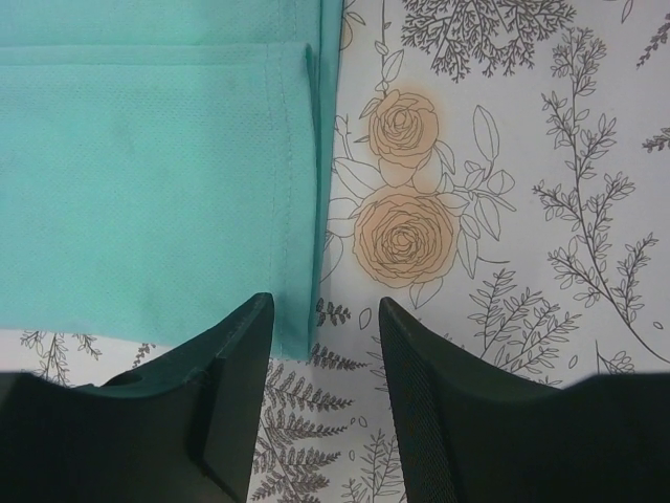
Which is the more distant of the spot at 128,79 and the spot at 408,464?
the spot at 128,79
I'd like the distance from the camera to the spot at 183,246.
approximately 0.169 metres
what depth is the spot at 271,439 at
approximately 0.180 metres
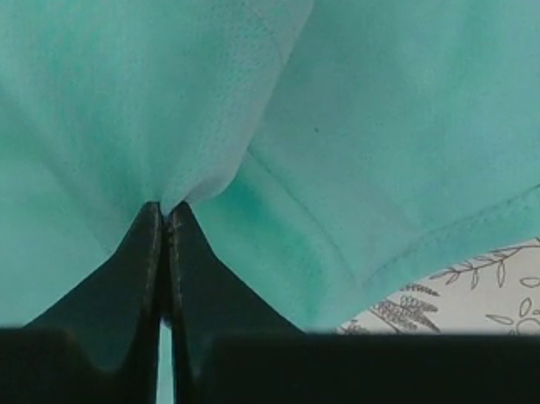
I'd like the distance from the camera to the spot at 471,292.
approximately 0.228 metres
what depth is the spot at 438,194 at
approximately 0.205 metres
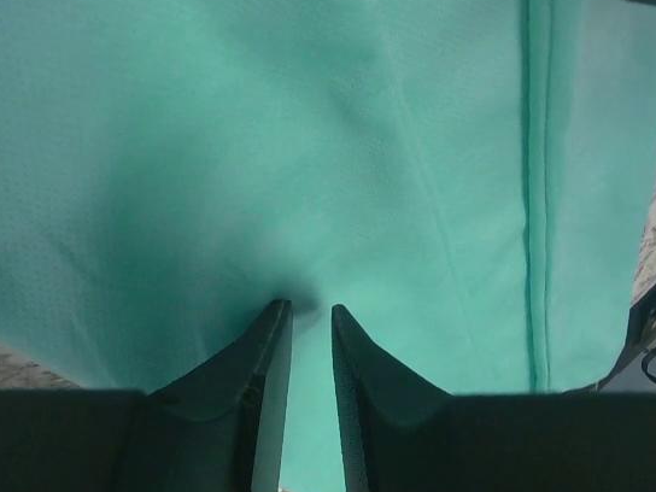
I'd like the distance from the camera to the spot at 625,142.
approximately 0.211 metres
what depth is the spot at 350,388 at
approximately 0.080 metres
